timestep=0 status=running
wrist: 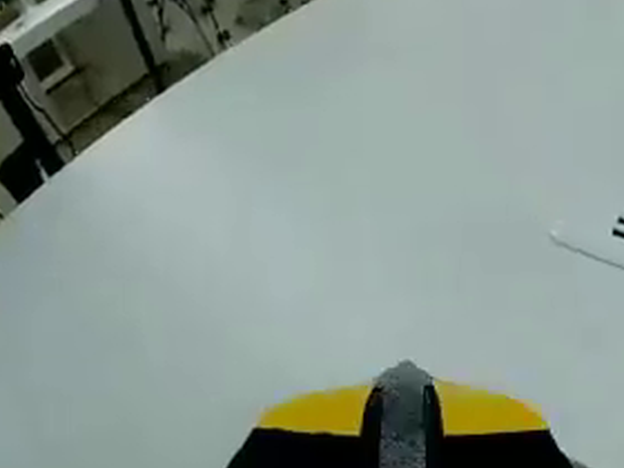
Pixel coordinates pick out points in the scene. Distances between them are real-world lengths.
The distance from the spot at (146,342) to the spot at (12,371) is 130 mm.
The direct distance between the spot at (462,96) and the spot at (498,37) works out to 115 mm.
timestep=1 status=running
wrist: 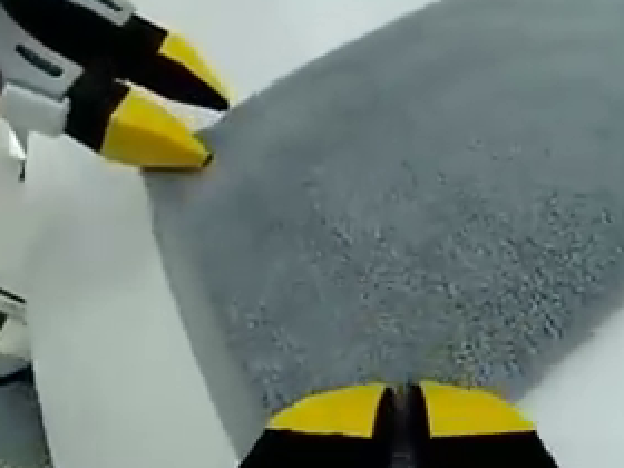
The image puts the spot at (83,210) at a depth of 253 mm.
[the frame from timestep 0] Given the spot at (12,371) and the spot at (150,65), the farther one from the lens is the spot at (150,65).
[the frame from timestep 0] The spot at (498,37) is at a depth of 404 mm.
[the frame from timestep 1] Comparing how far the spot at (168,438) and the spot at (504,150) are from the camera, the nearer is the spot at (168,438).
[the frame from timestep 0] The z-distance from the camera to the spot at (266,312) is 266 mm.
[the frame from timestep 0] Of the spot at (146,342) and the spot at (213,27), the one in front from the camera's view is the spot at (146,342).
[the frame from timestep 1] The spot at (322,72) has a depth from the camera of 256 mm.
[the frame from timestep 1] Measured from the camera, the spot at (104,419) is 171 mm away.
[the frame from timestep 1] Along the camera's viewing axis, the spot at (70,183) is 275 mm out.
